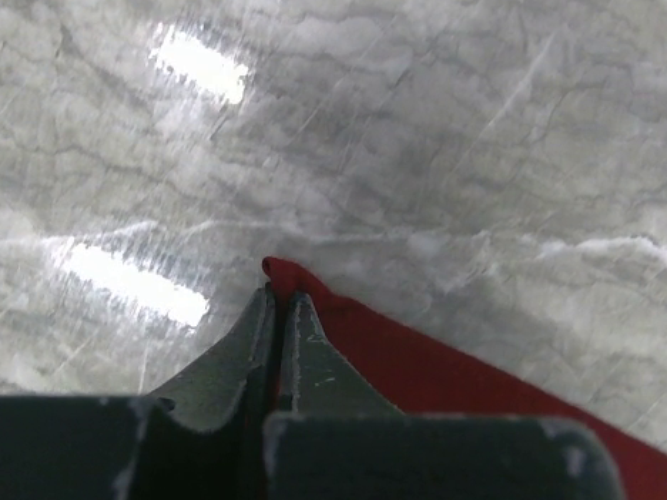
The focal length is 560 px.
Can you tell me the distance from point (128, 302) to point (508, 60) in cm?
11.9

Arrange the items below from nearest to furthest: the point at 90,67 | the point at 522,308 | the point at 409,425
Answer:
1. the point at 409,425
2. the point at 90,67
3. the point at 522,308

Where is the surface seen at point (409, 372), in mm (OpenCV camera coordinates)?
(21, 35, 160)

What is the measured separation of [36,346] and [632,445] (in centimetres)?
17.8

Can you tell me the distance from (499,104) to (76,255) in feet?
0.389

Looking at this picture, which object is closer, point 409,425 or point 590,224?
point 409,425

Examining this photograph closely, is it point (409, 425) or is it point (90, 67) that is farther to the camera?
point (90, 67)

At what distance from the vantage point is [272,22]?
0.445 feet

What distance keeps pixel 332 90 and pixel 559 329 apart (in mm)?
93

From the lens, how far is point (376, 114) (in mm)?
143

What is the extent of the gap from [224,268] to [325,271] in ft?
0.090

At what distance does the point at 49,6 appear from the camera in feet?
0.430

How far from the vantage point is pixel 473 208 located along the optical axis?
0.151m

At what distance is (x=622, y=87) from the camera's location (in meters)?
0.145

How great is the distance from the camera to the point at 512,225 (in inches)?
6.02

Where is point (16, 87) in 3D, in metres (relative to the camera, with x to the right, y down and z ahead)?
(-0.080, -0.041, 0.135)

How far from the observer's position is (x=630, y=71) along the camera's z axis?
0.474 ft

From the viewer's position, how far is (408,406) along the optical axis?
16.2 cm

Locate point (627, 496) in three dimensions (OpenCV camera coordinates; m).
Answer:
(0.090, 0.075, 0.175)

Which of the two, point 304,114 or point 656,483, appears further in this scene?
point 656,483

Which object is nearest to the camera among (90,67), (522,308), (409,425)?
(409,425)

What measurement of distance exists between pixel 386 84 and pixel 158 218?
0.069 m

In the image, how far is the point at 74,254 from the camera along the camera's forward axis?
0.147 m
